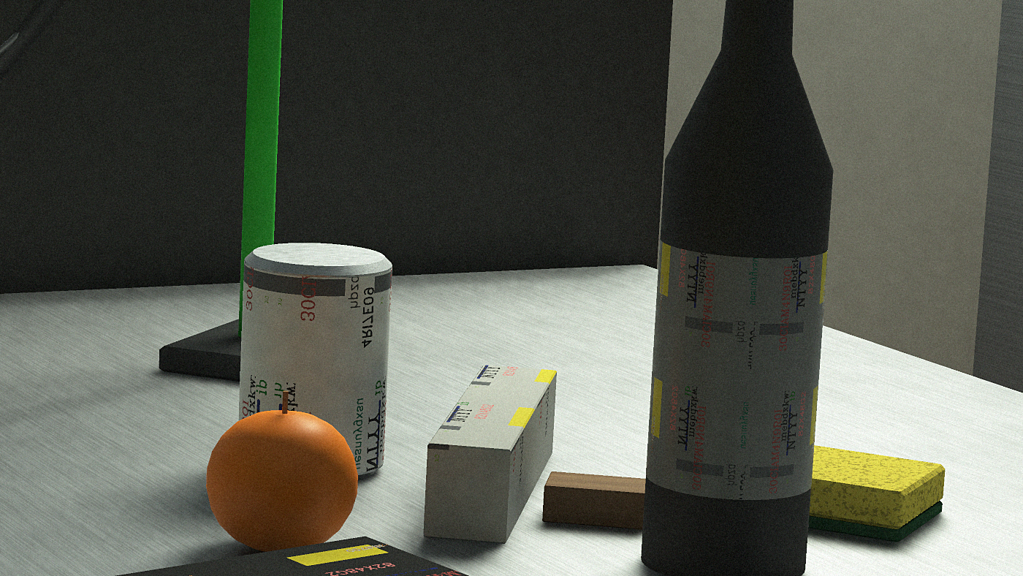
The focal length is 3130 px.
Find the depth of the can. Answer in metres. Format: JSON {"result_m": 1.54}
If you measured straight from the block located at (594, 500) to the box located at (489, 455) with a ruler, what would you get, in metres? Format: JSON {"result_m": 0.07}
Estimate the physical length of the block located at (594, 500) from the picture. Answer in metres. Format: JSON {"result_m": 0.05}
